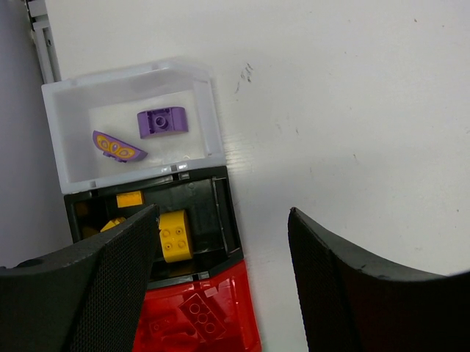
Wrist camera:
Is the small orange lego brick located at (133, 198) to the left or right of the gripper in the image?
left
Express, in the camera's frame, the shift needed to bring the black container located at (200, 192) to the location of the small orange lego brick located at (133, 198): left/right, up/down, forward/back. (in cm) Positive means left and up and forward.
[+8.7, -0.7, -1.1]
